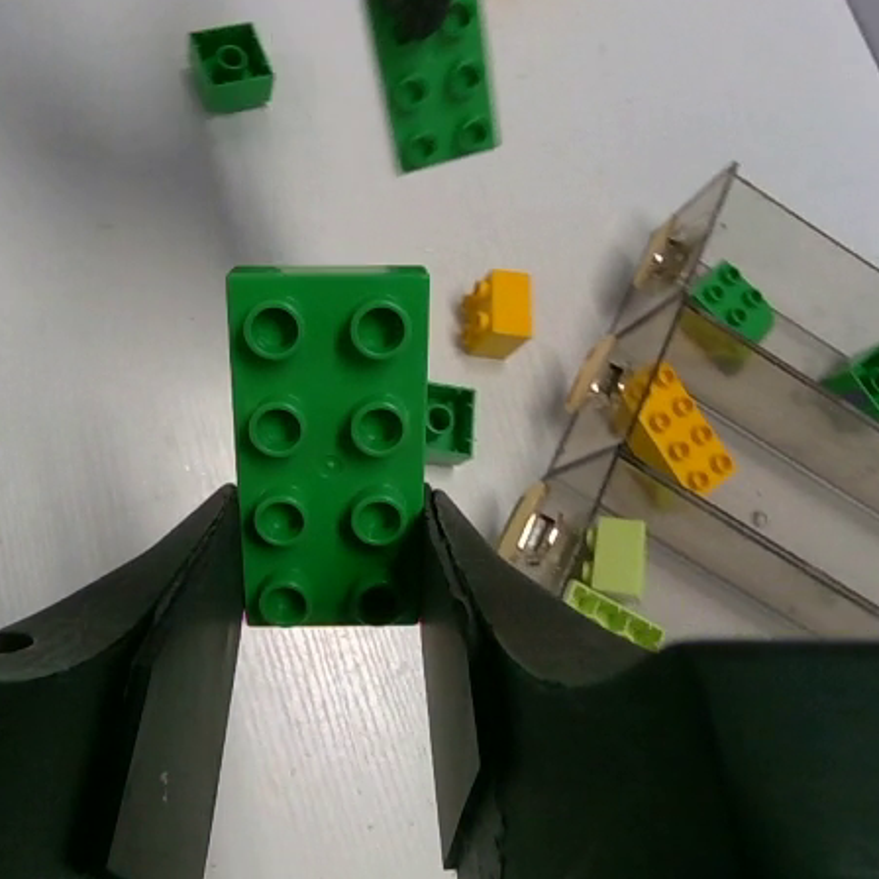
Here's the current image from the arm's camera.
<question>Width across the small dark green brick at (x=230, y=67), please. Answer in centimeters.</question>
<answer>About 3.6 centimeters across.</answer>
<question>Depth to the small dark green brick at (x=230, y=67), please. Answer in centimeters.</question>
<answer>Looks like 35.9 centimeters.</answer>
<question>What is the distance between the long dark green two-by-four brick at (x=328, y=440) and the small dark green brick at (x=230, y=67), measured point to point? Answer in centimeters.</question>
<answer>My estimate is 29.3 centimeters.</answer>
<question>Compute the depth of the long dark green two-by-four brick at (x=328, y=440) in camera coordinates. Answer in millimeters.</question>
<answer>Approximately 127 millimeters.</answer>
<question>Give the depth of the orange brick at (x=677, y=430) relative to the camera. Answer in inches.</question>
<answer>The depth is 14.3 inches.</answer>
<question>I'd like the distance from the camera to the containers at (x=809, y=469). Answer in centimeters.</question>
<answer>I'd say 39.7 centimeters.</answer>
